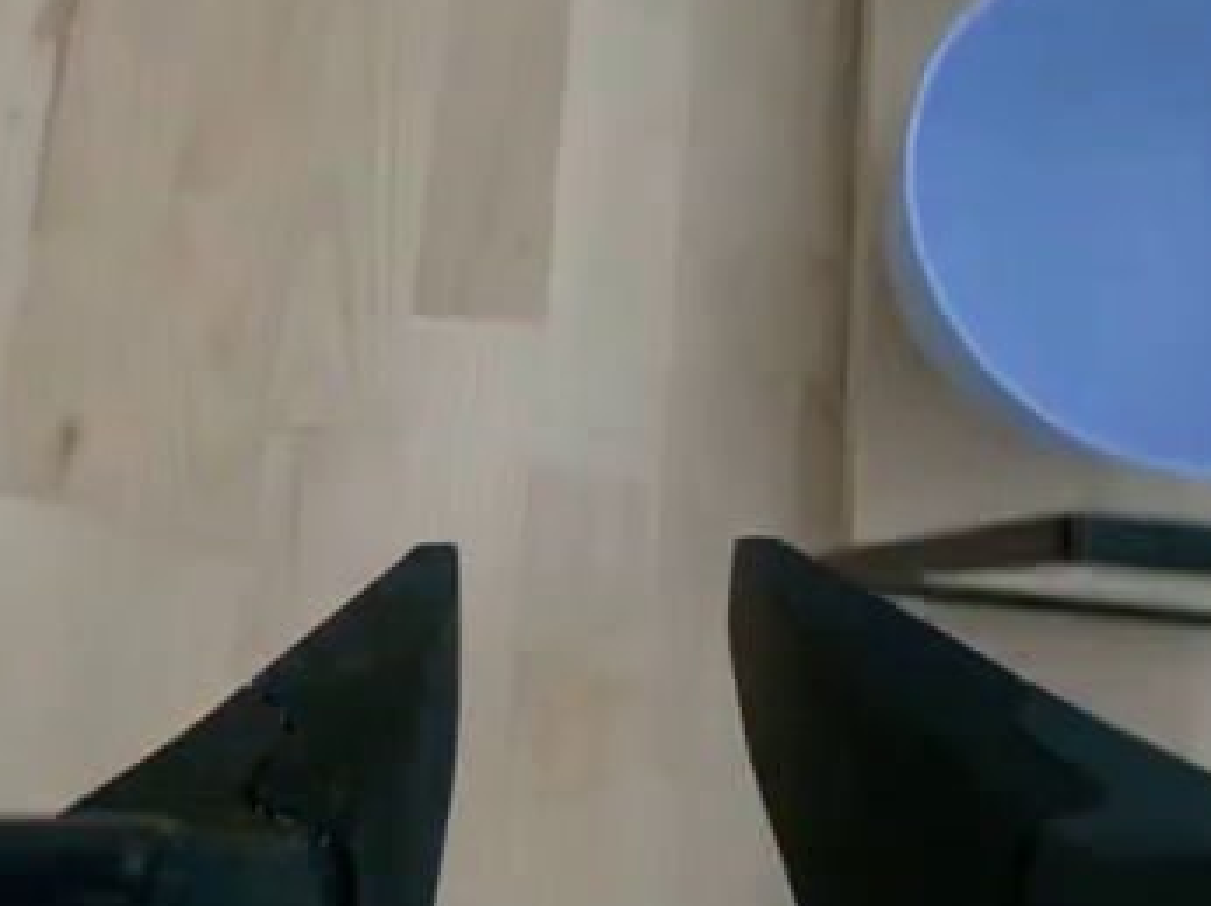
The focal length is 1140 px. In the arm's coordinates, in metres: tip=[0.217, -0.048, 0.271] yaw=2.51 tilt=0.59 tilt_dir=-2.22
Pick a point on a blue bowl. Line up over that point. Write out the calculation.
Blue bowl: pixel (1181, 225)
Going straight down, the gripper lands at: (499, 645)
Error right in the picture ≈ 0.208 m
Error up in the picture ≈ 0.126 m
Picture right, in the arm's axes = (cos(yaw), sin(yaw)) = (cos(2.51), sin(2.51)) = (-0.807, 0.590)
Picture up, in the arm's axes = (-sin(yaw), cos(yaw)) = (-0.590, -0.807)
Move = error right · picture right + error up · picture up = 0.208 · (-0.807, 0.590) + 0.126 · (-0.590, -0.807) = (-0.242, 0.021) m
Target = tip + move = (0.217, -0.048) + (-0.242, 0.021) = (-0.025, -0.027) m
Distance to move = √((-0.242)² + 0.021²) = 0.243 m
Lined up before moving (within 0.02 m)? 0.243 ≥ 0.02, so no
